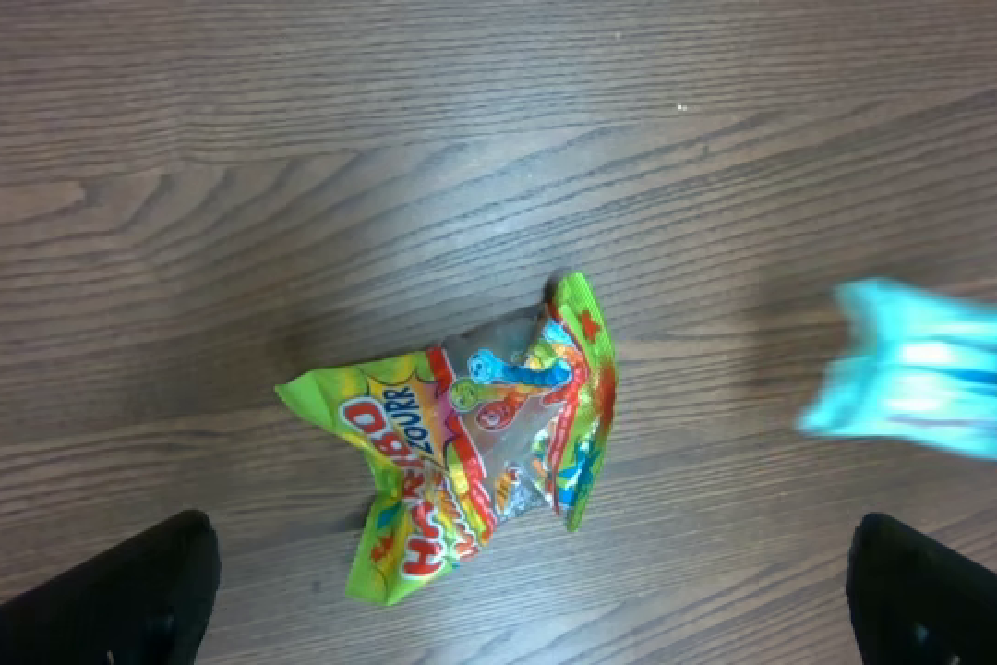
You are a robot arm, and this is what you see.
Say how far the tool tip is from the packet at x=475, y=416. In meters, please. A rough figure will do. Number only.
0.19

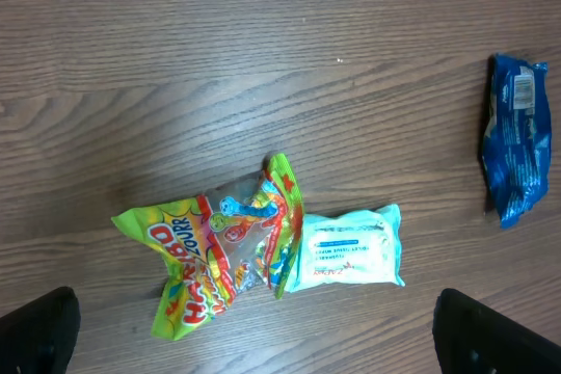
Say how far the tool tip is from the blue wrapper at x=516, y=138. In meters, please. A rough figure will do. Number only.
0.40

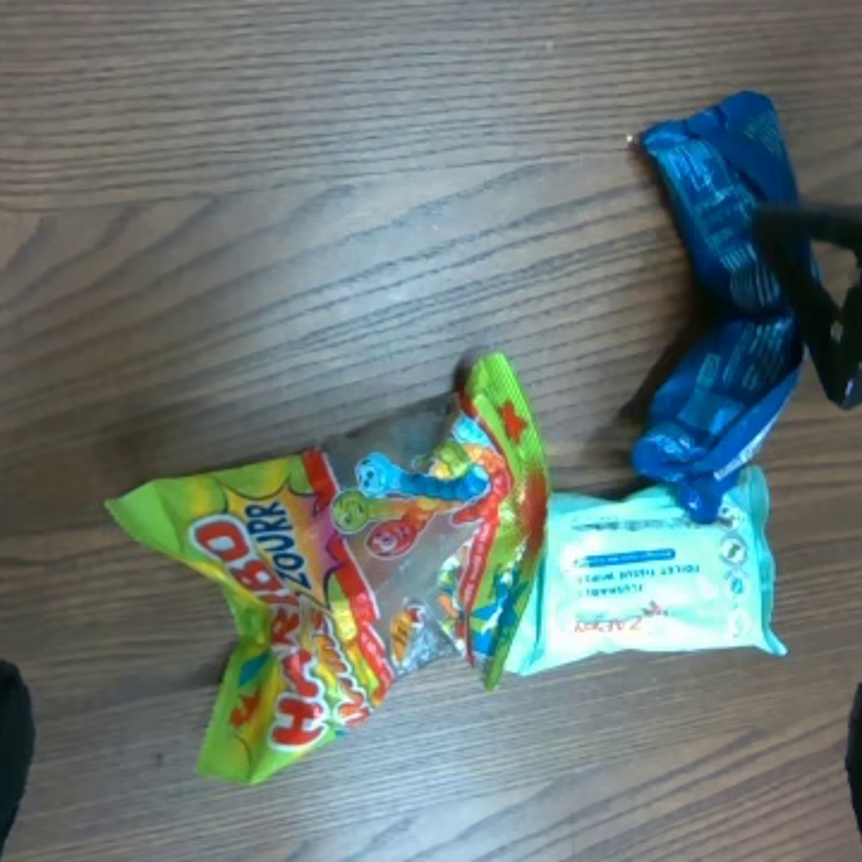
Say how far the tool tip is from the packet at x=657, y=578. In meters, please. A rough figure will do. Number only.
0.26

